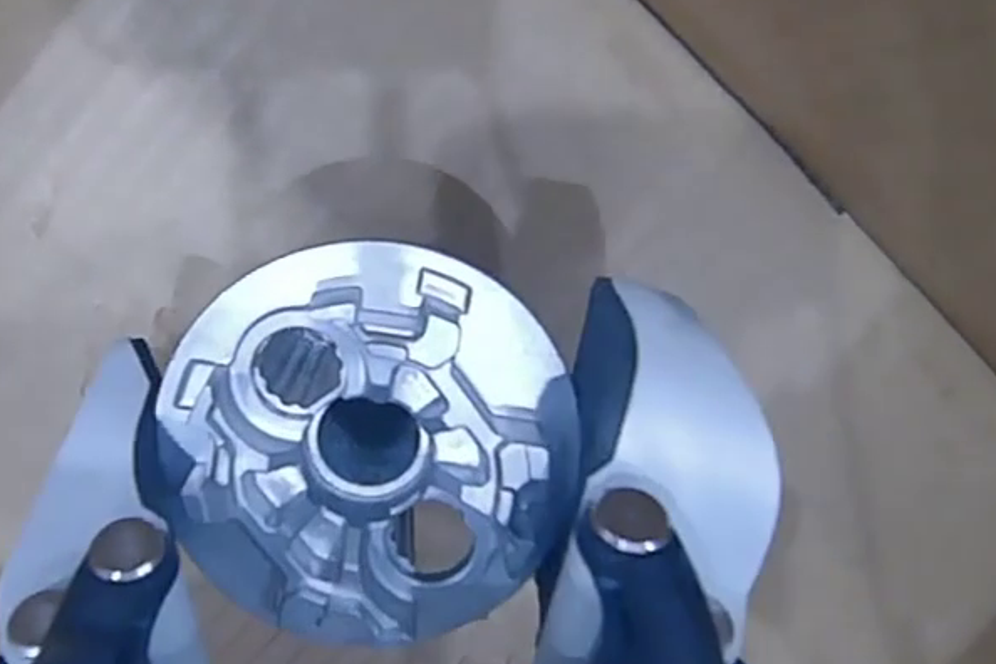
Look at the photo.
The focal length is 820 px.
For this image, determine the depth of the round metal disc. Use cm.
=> 10
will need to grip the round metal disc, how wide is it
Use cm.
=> 5
